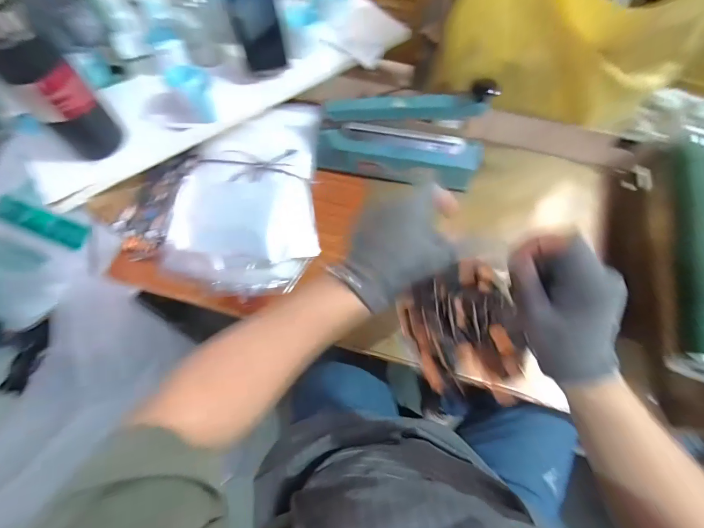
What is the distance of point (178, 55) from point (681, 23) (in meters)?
0.853

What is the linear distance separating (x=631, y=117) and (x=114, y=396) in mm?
1174

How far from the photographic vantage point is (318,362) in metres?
0.538

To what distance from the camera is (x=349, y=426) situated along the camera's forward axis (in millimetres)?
463

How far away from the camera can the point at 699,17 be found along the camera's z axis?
0.516 meters

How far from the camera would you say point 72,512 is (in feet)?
0.571

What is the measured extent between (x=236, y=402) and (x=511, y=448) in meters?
0.455

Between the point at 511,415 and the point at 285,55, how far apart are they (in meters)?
0.719

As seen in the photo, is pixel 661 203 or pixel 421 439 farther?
pixel 661 203

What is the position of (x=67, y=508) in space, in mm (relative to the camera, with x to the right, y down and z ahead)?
(-154, 132, 175)

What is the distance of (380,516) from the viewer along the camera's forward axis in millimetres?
225

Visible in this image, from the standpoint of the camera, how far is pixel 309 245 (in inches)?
22.08

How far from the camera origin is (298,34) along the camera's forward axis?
560 mm

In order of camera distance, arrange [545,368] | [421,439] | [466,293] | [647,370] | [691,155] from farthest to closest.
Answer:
[691,155] > [647,370] > [421,439] > [545,368] > [466,293]

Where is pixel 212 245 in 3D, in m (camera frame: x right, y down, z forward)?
(-0.225, -0.030, 0.520)

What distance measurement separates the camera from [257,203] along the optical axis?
544 mm

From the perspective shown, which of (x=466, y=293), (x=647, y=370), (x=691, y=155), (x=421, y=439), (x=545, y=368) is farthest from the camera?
(x=691, y=155)

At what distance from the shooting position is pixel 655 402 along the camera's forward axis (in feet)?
1.582

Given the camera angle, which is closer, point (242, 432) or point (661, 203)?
point (242, 432)

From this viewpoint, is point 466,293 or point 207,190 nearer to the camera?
point 466,293

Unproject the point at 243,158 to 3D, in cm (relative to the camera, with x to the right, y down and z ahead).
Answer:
(-19.7, -19.1, 58.5)

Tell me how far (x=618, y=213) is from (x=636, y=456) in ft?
1.991
